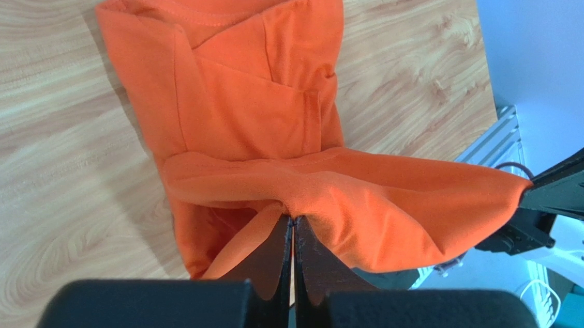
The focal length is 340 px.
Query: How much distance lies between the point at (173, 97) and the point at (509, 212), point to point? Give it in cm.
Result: I'd say 25.9 cm.
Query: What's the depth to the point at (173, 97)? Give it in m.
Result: Approximately 0.275 m.
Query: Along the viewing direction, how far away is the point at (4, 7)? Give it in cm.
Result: The point at (4, 7) sits about 22.5 cm away.
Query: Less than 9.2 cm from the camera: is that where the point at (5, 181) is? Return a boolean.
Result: false
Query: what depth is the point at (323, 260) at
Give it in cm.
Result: Around 9.0 cm.
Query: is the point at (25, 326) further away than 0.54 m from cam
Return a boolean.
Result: false
